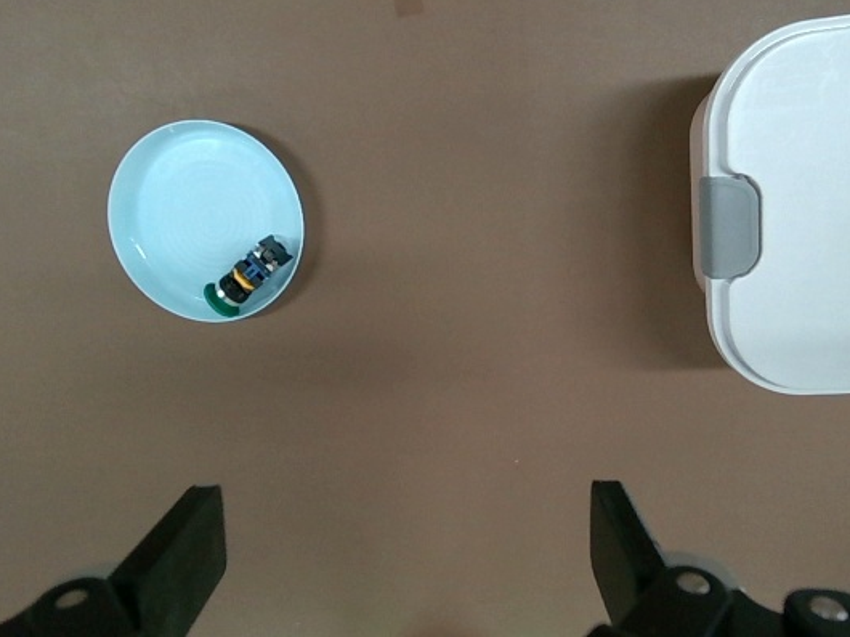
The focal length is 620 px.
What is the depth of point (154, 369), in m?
0.614
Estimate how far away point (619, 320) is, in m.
0.563
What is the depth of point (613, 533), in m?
0.126
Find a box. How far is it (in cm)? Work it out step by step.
Position in the image: (847, 206)
Endpoints: (825, 18), (825, 393)
Size in the image = 393 - 18 = 375 px
True size ~ 23.5 cm
Distance from the camera = focal length * true size / size in the image = 620 * 23.5 / 375 = 38.9 cm
